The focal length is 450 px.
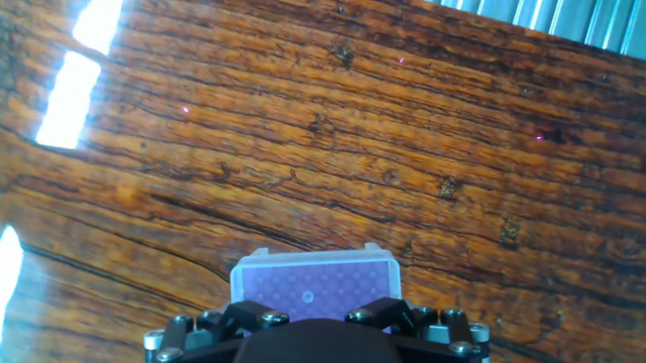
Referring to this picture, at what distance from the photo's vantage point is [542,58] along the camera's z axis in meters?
0.480

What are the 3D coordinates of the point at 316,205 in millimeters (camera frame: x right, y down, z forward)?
(-10, 29, 475)

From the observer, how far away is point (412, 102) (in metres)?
0.477

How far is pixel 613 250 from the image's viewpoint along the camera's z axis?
0.477 meters

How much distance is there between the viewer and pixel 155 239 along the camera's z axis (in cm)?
47.2

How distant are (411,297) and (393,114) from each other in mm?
192

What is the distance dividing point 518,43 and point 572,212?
18.5 centimetres

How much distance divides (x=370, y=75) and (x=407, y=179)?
116 millimetres

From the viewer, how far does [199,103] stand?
473mm

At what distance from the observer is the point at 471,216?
476 mm

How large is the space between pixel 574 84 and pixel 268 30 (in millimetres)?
325

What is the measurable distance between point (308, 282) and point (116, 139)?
370 millimetres

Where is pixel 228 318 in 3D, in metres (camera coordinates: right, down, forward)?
(-0.032, 0.046, 0.149)

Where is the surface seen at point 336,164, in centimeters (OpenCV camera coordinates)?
(1.1, -1.3, 47.5)

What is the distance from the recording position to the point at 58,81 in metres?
0.471

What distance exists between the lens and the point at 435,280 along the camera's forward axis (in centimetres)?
47.5

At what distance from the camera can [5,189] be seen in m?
0.470

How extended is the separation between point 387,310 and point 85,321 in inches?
17.00
